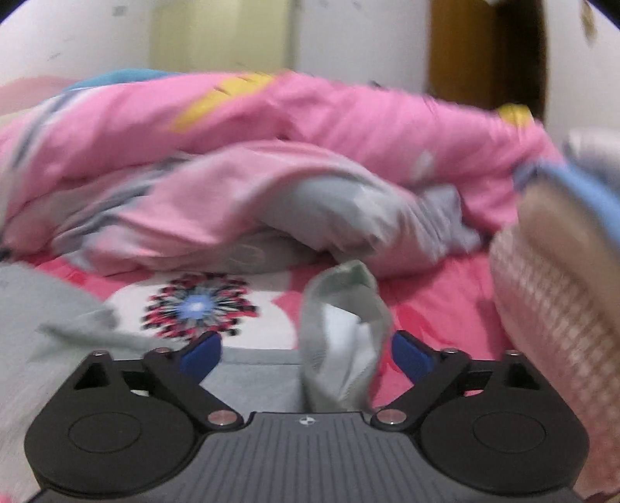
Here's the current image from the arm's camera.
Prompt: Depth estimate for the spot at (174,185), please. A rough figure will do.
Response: 34 centimetres.

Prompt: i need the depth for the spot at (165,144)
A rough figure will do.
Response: 34 centimetres.

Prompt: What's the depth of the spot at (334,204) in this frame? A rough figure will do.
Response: 29 centimetres.

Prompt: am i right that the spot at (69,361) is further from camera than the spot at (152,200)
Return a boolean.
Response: False

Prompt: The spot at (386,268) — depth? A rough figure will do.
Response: 33 centimetres.

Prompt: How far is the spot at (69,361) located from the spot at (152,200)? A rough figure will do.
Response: 23 centimetres.

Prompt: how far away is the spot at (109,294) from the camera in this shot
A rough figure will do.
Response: 31 centimetres.

